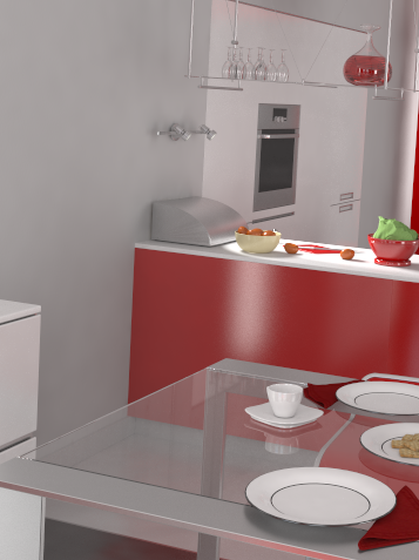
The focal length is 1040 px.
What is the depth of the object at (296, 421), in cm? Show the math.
Edge pixels: (244, 409), (322, 413)
Actual size ≈ 14.0 cm
Size in the image = √((322 - 244)² + (413 - 409)²) = 78 px
Depth = focal length × actual size / size in the image = 1040 × 14.0 / 78 = 186.7 cm
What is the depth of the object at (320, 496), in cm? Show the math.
Edge pixels: (246, 496), (395, 496)
Actual size ≈ 21.2 cm
Size in the image = 395 - 246 = 149 px
Depth = focal length × actual size / size in the image = 1040 × 21.2 / 149 = 148.0 cm
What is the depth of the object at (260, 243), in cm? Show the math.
Edge pixels: (235, 239), (280, 240)
Actual size ≈ 19.6 cm
Size in the image = √((280 - 235)² + (240 - 239)²) = 45 px
Depth = focal length × actual size / size in the image = 1040 × 19.6 / 45 = 453.0 cm
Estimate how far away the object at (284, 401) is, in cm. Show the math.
Edge pixels: (267, 394), (303, 394)
Actual size ≈ 6.4 cm
Size in the image = 303 - 267 = 36 px
Depth = focal length × actual size / size in the image = 1040 × 6.4 / 36 = 184.9 cm
